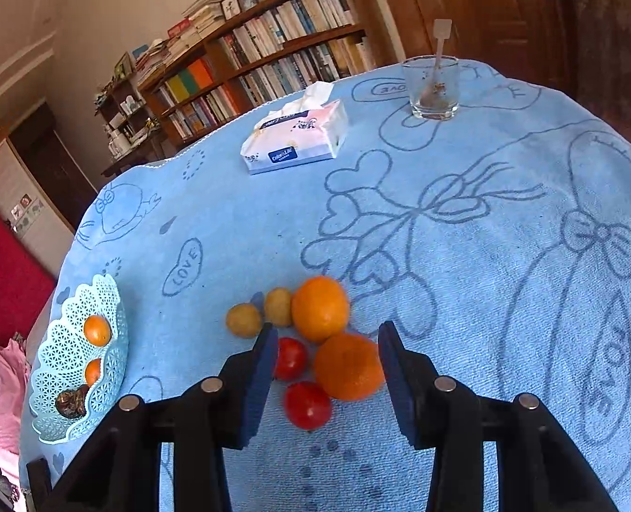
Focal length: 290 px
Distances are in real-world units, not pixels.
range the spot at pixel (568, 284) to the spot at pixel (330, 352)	159 mm
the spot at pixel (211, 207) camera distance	367 mm
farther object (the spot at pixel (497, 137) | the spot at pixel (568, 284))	The spot at pixel (497, 137)
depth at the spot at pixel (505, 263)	164 mm
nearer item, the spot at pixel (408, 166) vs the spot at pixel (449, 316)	The spot at pixel (449, 316)
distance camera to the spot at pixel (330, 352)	150 mm
